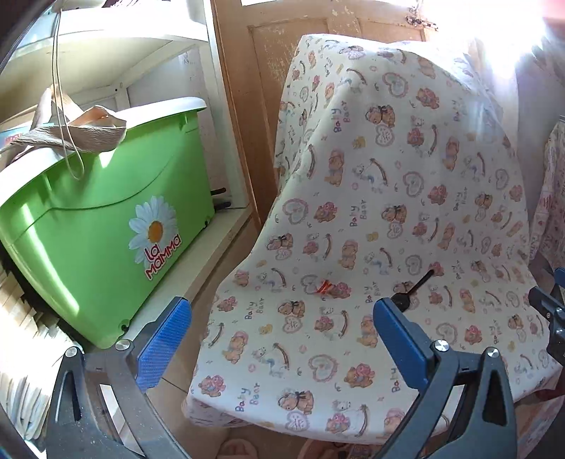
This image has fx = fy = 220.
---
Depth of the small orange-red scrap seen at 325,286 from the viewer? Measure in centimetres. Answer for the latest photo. 30.6 centimeters.
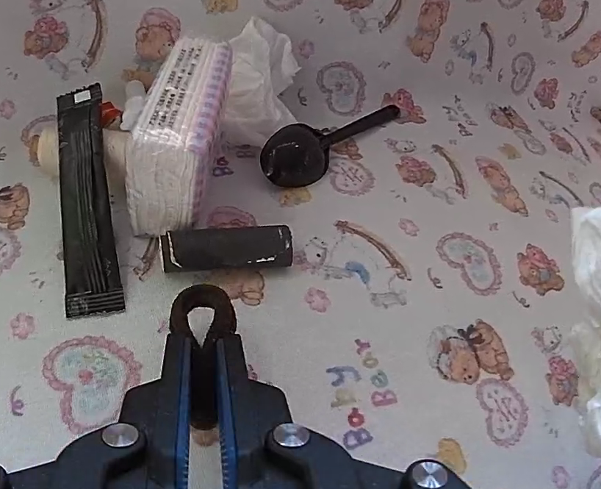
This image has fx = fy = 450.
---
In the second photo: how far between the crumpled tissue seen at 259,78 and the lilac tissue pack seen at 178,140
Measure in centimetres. 8.5 centimeters.
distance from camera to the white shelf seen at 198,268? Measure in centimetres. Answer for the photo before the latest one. 35.1 centimeters.
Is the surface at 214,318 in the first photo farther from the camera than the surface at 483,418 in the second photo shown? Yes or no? Yes.
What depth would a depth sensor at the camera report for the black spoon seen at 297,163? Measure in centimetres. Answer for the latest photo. 20.9 centimeters.
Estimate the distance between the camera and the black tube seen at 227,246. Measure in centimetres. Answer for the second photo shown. 16.4 centimeters.
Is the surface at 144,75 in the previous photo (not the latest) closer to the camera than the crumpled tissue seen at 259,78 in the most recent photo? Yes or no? No.
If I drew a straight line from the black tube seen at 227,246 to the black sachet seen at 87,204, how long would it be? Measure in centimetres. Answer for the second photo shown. 5.5 centimeters.
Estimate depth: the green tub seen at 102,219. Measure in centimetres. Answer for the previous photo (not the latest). 20.0 centimeters.
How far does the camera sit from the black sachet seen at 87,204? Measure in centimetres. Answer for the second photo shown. 15.4 centimeters.
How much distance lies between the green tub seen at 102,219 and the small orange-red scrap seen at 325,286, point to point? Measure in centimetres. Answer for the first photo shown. 31.7 centimeters.
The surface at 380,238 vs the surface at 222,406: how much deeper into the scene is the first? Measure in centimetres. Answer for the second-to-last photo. 11.1 centimeters.
